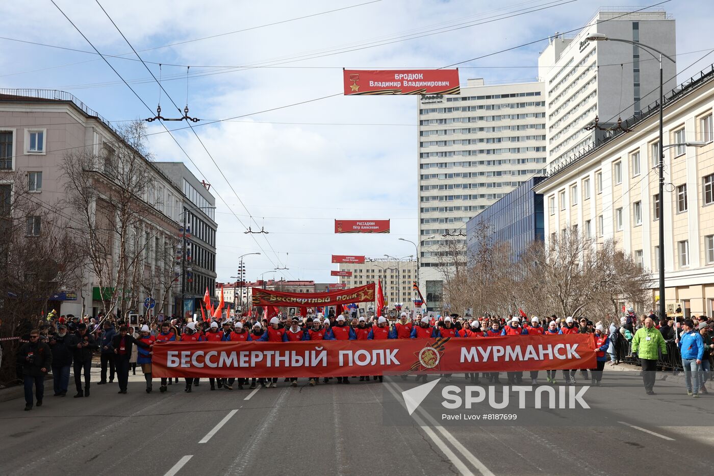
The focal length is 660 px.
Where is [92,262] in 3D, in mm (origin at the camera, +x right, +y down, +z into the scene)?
(-13196, 1219, 33094)

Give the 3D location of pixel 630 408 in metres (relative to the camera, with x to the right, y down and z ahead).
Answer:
(5.10, 3.19, 12.39)

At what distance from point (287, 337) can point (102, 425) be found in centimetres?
723

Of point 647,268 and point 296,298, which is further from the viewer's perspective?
point 647,268

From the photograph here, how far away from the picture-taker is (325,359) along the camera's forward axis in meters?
16.7

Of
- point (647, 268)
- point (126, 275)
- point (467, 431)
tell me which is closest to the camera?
point (467, 431)

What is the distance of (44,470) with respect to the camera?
25.9 ft

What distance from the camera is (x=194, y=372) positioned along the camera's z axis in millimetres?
16531

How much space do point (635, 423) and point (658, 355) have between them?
779 centimetres

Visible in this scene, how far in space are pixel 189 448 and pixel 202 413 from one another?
11.3ft

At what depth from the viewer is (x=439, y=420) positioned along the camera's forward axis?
35.9 ft

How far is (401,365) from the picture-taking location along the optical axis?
16.6 metres

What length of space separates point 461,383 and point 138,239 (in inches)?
1686

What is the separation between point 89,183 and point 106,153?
2963mm

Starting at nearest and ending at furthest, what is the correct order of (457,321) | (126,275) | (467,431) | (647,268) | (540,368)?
(467,431) → (540,368) → (457,321) → (126,275) → (647,268)

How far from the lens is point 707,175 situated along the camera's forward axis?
35.3 metres

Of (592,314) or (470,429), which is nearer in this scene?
(470,429)

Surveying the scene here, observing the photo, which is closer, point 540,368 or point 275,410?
point 275,410

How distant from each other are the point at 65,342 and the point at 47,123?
3746 centimetres

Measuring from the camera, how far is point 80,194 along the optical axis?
3591 centimetres

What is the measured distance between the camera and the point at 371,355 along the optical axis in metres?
16.7

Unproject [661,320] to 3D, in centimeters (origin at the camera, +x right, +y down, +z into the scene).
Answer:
(920, 248, 2006)

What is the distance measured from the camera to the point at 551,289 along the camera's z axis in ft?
107
